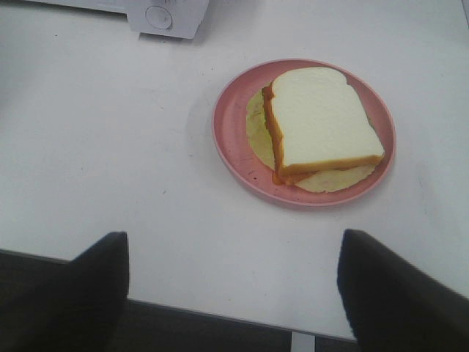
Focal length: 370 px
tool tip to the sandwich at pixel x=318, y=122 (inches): 11.8
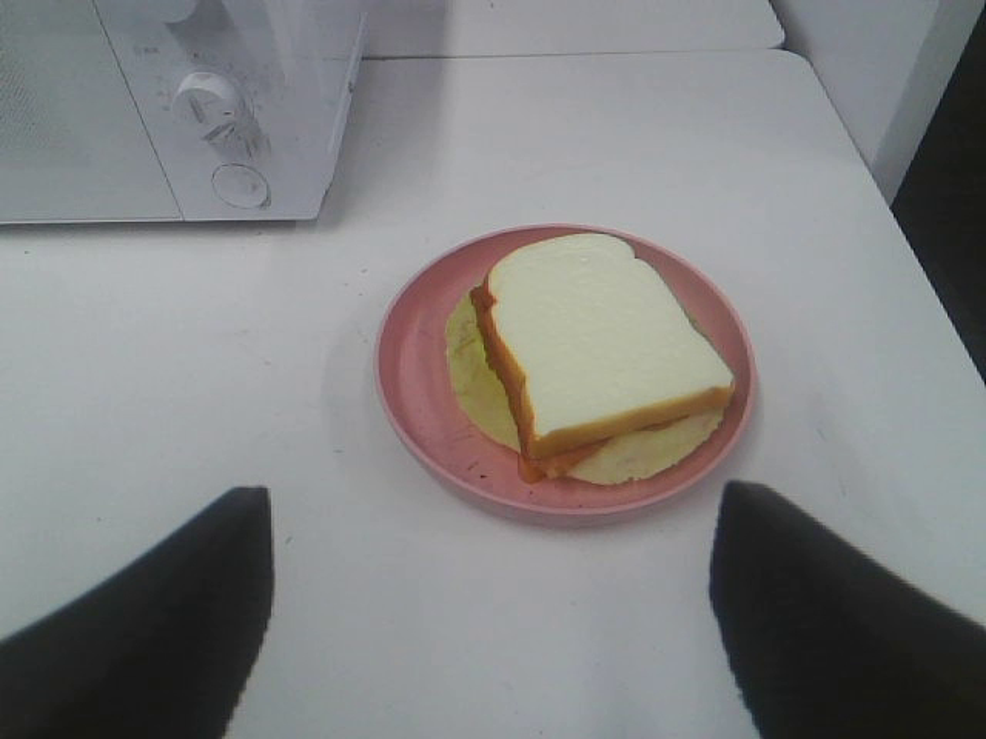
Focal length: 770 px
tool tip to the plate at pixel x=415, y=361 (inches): 13.4
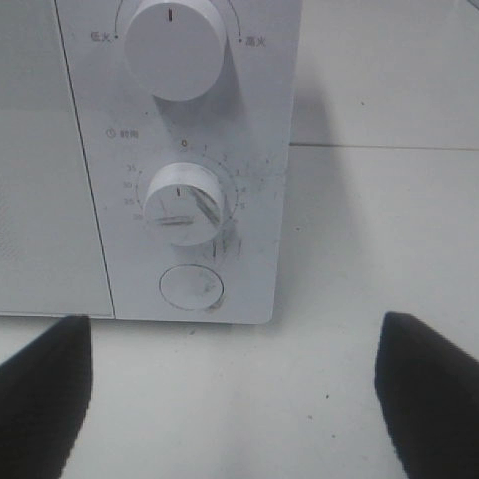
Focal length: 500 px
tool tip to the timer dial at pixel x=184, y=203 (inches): 4.4
